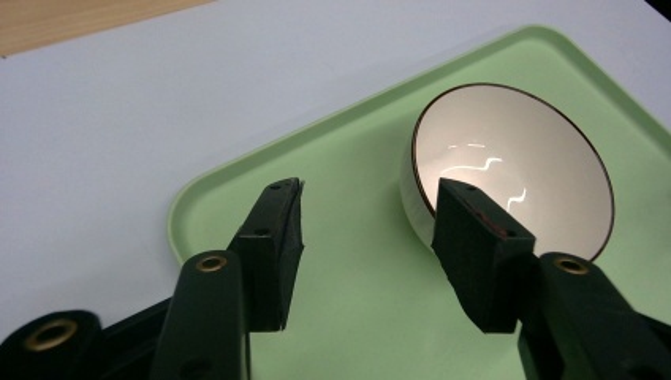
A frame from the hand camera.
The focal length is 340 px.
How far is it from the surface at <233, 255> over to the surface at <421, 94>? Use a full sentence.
distance from the surface at <233, 255> to the surface at <421, 94> is roughly 0.243m
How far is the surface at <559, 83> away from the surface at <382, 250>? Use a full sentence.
The surface at <559, 83> and the surface at <382, 250> sit about 0.240m from each other.
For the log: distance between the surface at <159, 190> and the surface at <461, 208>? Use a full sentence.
In the real scene, the surface at <159, 190> and the surface at <461, 208> are separated by 0.187m, point to point.
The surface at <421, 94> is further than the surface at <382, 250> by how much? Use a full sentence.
From the camera, the surface at <421, 94> is more distant than the surface at <382, 250> by 0.058m.
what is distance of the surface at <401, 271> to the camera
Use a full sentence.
Seen from the camera, the surface at <401, 271> lies at a depth of 0.216m.
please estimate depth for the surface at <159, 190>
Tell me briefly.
The surface at <159, 190> sits 0.211m from the camera.
